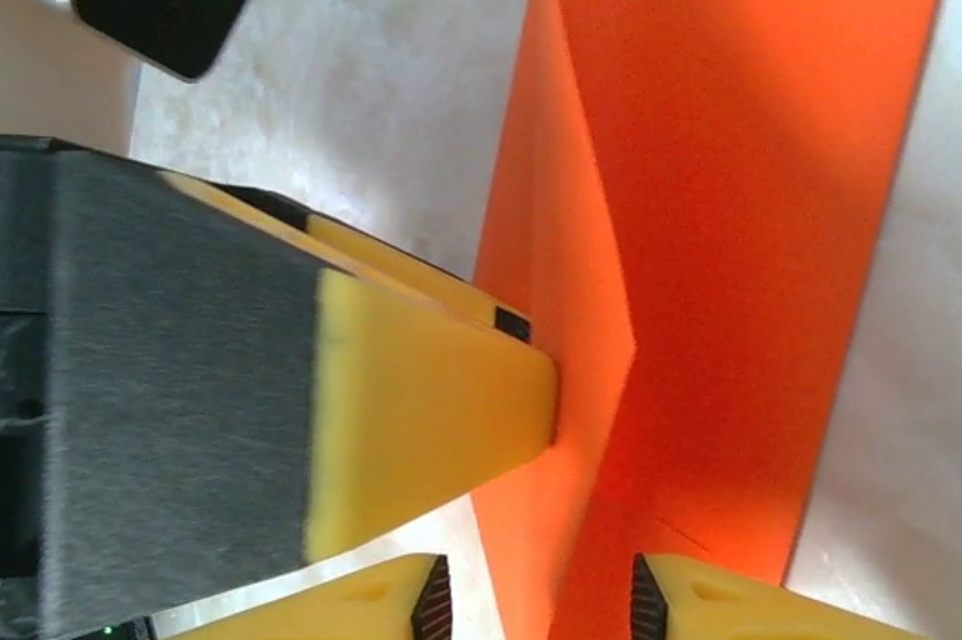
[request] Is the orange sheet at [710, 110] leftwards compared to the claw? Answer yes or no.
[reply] No
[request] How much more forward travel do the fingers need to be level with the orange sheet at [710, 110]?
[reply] That'd be 60 mm.
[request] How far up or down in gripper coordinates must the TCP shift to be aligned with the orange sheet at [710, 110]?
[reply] Shift 51 mm up.
